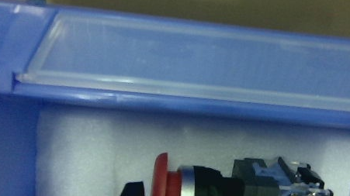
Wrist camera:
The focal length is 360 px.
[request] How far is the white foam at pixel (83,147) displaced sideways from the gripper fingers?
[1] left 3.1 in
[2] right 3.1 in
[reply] [1] left 3.1 in
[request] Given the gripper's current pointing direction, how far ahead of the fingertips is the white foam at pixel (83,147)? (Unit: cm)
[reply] 1.6 cm.
